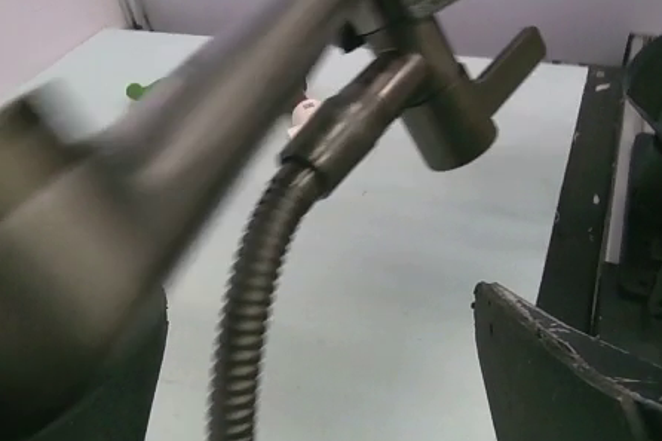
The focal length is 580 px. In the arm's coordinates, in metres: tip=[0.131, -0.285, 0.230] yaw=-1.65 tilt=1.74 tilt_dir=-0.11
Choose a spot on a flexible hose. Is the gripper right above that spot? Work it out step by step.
Flexible hose: pixel (291, 192)
Going straight down, the gripper lands at: (324, 299)
Offset right in the image ≈ -0.006 m
Offset up in the image ≈ 0.026 m
Image right, in the arm's axes = (cos(yaw), sin(yaw)) = (cos(-1.65), sin(-1.65)) = (-0.079, -0.997)
Image up, in the arm's axes = (-sin(yaw), cos(yaw)) = (0.997, -0.079)
Move = offset right × image right + offset up × image up = -0.006 × (-0.079, -0.997) + 0.026 × (0.997, -0.079) = (0.026, 0.004) m
New position = tip + move = (0.131, -0.285) + (0.026, 0.004) = (0.157, -0.281) m
Distance to move = √(0.026² + 0.004²) = 0.026 m
Lined up (within 0.02 m)? 0.026 ≥ 0.02, so no
